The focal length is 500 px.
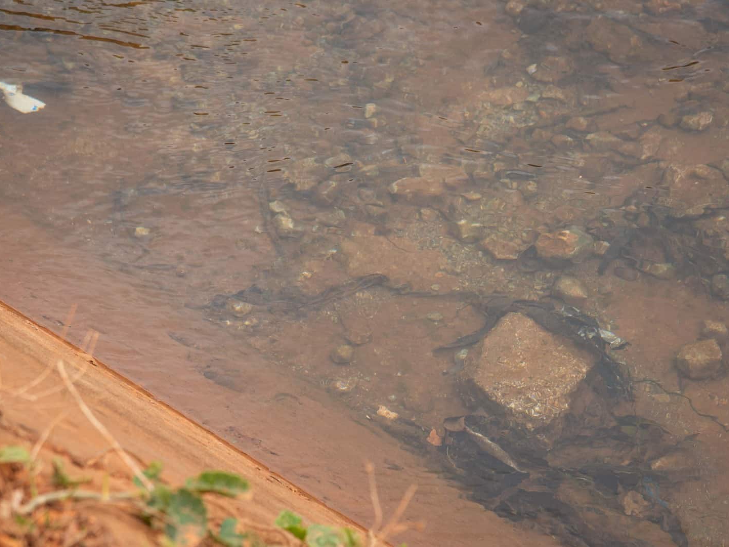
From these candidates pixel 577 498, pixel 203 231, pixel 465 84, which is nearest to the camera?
pixel 577 498

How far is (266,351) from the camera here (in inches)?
201

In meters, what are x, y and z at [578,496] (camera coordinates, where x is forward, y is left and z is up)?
(4.61, -1.96, -2.04)

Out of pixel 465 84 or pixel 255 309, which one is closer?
pixel 255 309

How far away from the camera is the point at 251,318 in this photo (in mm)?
5254

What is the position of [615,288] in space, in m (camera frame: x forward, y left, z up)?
(5.88, -2.92, -0.17)

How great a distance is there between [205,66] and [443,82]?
3.22 meters

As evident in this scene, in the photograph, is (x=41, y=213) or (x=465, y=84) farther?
(x=465, y=84)

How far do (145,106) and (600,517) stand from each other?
21.7 ft

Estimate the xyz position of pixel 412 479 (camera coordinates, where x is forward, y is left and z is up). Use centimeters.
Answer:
(439, -42, -181)

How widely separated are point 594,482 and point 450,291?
2.36 metres

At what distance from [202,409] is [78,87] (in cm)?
451

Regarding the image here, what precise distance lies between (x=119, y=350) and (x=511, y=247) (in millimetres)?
4356

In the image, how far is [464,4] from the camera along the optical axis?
7504mm

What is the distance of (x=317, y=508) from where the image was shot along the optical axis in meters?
3.28

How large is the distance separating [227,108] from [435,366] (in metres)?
4.10

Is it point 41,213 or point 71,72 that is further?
point 71,72

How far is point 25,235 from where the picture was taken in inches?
191

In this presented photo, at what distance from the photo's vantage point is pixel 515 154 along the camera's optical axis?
6.42m

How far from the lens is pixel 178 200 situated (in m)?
5.67

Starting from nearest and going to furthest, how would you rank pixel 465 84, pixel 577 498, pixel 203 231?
1. pixel 577 498
2. pixel 203 231
3. pixel 465 84

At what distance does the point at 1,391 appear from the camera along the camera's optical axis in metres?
1.69

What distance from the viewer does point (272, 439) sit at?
418 cm
